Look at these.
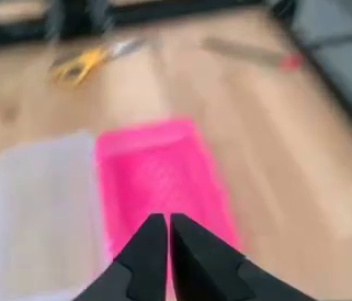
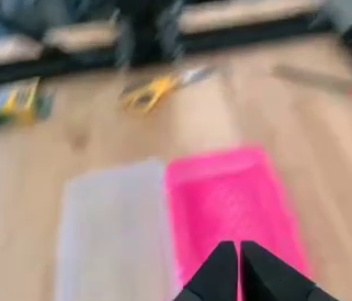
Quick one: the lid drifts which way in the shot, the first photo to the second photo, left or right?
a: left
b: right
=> b: right
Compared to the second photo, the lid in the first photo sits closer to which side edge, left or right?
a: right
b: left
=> b: left
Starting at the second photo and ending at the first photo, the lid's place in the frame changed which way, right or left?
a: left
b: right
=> a: left
